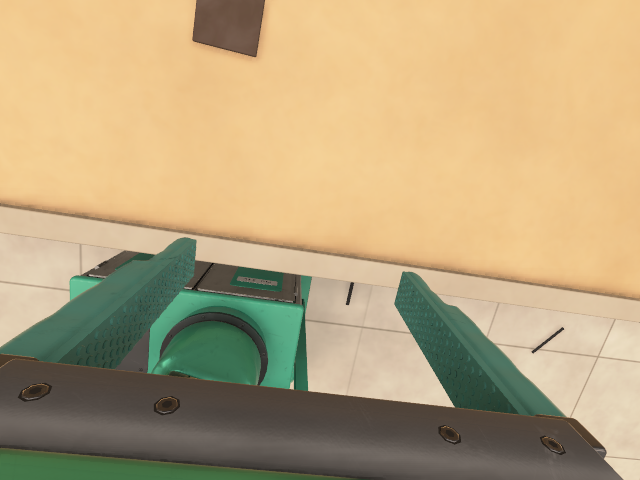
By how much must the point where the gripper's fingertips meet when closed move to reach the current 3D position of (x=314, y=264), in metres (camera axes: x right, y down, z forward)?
(0.004, 0.020, 0.336)

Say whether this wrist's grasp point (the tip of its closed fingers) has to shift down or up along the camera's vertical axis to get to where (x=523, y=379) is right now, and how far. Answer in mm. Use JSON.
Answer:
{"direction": "down", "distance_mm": 28}

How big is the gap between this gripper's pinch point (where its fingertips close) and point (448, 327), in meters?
0.095

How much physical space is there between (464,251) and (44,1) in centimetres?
72.0

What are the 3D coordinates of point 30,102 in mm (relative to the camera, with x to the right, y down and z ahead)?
(-415, -197, 468)

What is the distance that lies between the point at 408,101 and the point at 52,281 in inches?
60.64

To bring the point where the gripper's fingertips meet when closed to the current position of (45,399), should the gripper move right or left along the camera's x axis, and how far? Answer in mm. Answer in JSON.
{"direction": "left", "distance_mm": 38}

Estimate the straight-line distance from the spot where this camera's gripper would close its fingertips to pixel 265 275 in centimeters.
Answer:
50.9

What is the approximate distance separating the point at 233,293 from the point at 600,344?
6.130ft

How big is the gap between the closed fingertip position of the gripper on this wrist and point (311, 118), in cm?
35.6

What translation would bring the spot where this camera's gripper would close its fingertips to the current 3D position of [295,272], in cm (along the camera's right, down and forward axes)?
(-2.8, 3.3, 33.8)

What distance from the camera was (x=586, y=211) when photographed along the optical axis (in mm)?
566

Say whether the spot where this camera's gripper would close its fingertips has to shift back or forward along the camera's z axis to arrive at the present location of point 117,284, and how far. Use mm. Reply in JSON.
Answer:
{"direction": "back", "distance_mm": 80}

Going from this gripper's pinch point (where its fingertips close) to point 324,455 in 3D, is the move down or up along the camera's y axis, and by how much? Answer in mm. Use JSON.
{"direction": "down", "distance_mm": 18}

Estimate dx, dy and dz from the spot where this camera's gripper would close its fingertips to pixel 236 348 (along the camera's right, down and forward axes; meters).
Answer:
(-0.117, 0.147, 0.299)

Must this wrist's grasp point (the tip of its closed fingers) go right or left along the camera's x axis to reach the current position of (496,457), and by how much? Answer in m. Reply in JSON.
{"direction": "right", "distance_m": 0.048}

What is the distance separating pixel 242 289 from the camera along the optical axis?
618 millimetres

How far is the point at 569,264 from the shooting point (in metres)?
0.592

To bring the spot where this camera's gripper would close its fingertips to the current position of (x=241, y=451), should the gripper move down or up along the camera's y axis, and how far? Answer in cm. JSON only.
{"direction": "down", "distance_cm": 1.6}

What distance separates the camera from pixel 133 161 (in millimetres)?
499
